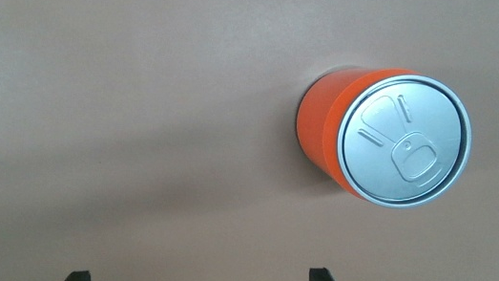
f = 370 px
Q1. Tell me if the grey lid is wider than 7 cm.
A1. Yes.

